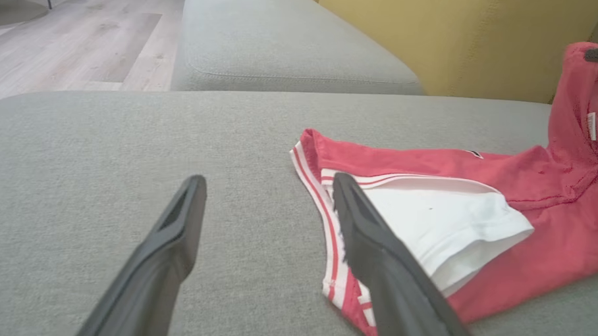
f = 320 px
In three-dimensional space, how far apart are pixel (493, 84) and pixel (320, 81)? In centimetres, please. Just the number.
39.7
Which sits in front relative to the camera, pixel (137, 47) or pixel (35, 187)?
pixel (35, 187)
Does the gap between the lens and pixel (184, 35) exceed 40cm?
Yes
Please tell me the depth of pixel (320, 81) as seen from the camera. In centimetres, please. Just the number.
65.7
